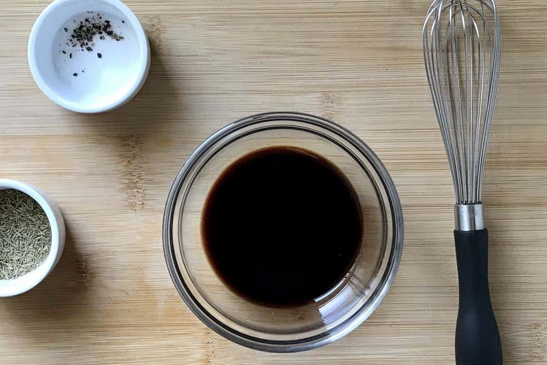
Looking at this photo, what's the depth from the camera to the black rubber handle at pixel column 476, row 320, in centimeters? ~50.1 cm
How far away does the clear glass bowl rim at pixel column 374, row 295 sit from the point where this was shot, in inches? ~19.6 in
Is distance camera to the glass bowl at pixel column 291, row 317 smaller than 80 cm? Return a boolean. True
